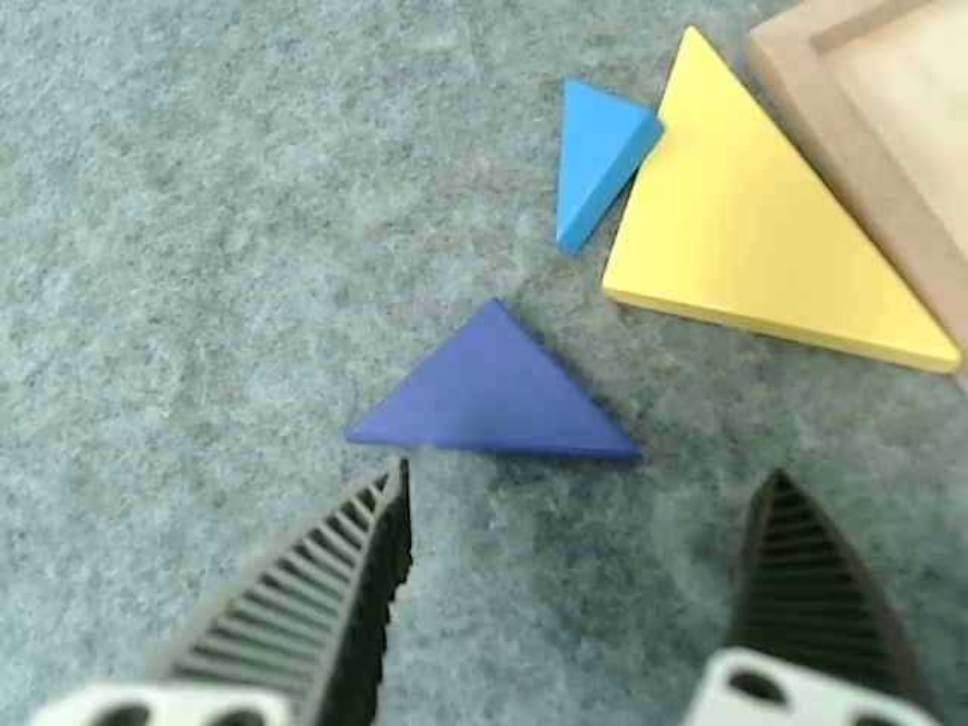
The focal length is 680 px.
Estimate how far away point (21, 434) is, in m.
0.202
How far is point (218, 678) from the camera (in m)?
0.081
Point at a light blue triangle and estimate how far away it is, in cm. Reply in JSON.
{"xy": [610, 132], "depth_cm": 15.7}
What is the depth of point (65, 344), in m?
0.207
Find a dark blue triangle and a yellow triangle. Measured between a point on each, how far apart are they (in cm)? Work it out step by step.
Dark blue triangle: at (489, 392), depth ≈ 14.8 cm
Yellow triangle: at (734, 238), depth ≈ 14.6 cm
Offset in the image plane ≈ 6.2 cm
Depth offset = 14.8 - 14.6 = 0.2 cm
Straight-line distance = sqrt(offset in the image plane^2 + depth offset^2) = sqrt(6.2^2 + 0.2^2) = 6.2 cm
